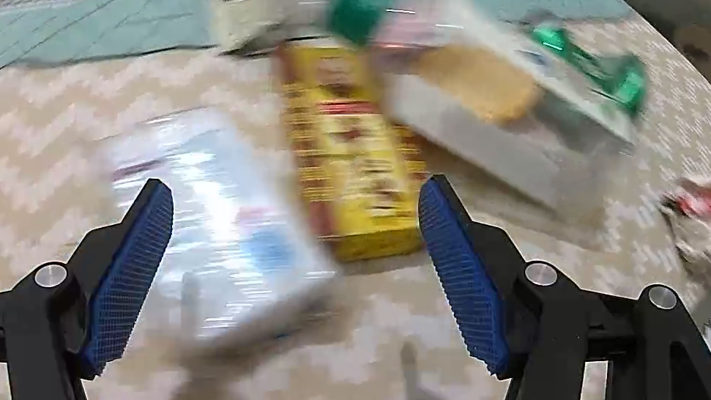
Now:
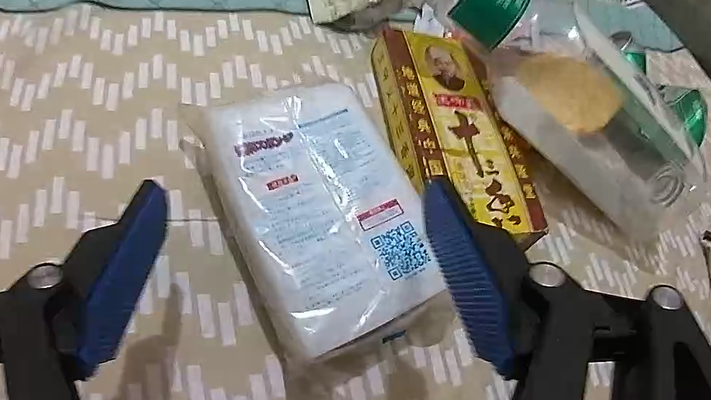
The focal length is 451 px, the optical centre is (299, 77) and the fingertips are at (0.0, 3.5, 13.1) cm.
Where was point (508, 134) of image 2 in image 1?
[403, 132]
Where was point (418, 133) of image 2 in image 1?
[300, 143]
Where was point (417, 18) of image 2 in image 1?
[318, 34]
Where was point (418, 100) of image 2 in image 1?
[302, 111]
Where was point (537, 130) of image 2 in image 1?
[441, 123]
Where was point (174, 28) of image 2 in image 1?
[91, 76]
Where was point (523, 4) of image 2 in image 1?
[393, 4]
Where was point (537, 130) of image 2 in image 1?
[442, 123]
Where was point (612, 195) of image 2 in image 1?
[540, 178]
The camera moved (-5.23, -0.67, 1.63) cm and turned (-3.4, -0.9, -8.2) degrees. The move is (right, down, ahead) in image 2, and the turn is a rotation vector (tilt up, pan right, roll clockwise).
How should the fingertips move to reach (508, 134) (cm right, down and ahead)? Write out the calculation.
Match in image 1: (403, 132)
Lens distortion: too large to triangulate
Estimated depth ≈ 20.4 cm
Right of the camera ≈ 10.3 cm
Down from the camera ≈ 2.8 cm
From the fingertips = (right, down, depth) − fingertips = (10.3, 2.8, 20.4) − (0.0, 3.5, 13.1) = (10.3, -0.7, 7.3) cm
Between the fingers? no
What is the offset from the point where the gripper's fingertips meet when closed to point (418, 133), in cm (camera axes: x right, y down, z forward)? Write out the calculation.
Match in image 1: (300, 143)
Lens distortion: small
Without the rotation = (300, 143) rotated by (3.4, 0.9, 8.2) degrees = (300, 116)
Parallax in x = 300 − 418 = -118 px
Pixels from centre = 300 − 299 = 1 px
Depth = (focal length × move right − pixels from centre × move ahead) / parallax = (451 × (-5.23) − 1 × 1.63) / (-118) = (-2358.73 − 1.63) / (-118) = -2360.36 / (-118) = 20.0 cm
Right of the camera ≈ 5.4 cm
Down from the camera ≈ 2.6 cm
From the fingertips = (right, down, depth) − fingertips = (5.4, 2.6, 20.0) − (0.0, 3.5, 13.1) = (5.4, -0.9, 6.9) cm
Between the fingers? no
